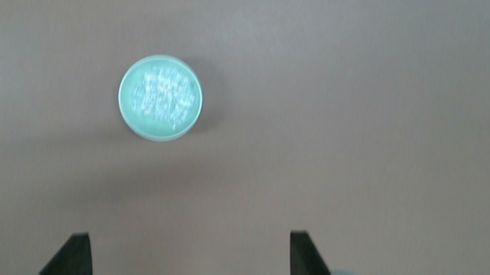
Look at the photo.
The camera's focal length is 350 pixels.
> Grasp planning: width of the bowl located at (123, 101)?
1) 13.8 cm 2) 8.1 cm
1) 13.8 cm
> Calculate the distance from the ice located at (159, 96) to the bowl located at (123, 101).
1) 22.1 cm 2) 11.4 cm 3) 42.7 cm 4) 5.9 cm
4) 5.9 cm
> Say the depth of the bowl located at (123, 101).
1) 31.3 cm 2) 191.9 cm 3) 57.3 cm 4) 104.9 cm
3) 57.3 cm
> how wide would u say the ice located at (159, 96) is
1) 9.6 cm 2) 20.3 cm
1) 9.6 cm
